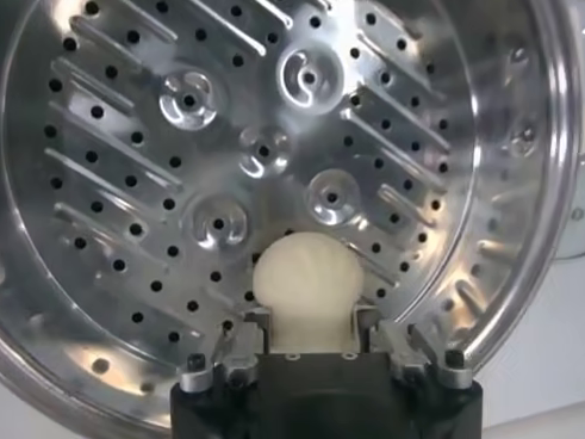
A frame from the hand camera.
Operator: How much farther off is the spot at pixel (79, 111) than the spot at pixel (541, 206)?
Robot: 4.5 cm
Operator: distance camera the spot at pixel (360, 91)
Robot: 24.3 cm
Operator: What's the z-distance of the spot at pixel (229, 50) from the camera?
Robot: 22.9 cm
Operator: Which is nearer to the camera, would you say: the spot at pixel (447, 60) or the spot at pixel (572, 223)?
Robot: the spot at pixel (447, 60)
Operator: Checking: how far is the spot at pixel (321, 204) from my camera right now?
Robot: 25.3 cm
